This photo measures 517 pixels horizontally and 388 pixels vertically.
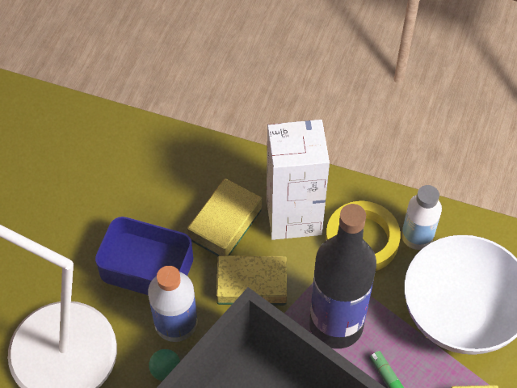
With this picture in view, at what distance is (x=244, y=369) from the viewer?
1409mm

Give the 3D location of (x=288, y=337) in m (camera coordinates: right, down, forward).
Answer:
(0.039, 0.185, 1.335)

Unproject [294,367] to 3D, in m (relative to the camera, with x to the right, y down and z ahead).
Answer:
(0.049, 0.234, 1.401)

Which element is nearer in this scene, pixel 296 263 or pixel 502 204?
pixel 296 263

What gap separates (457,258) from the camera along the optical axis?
1.470 m

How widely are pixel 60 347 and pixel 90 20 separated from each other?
1746 millimetres

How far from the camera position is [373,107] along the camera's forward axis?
110.64 inches

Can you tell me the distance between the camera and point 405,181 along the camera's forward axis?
2.687m

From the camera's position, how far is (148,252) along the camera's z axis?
1504 mm

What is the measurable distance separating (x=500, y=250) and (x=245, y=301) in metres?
0.374

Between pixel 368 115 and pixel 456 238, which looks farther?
pixel 368 115

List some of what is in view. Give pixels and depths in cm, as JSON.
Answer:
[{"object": "bottle", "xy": [173, 305], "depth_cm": 134.6}, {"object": "bowl", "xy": [464, 294], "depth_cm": 146.7}]

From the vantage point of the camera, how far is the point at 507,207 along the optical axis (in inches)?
104.20

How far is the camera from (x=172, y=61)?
2895 mm

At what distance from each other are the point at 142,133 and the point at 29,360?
16.01 inches

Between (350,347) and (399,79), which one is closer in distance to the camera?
(350,347)

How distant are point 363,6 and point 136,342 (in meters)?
1.800

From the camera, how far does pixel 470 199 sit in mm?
2659
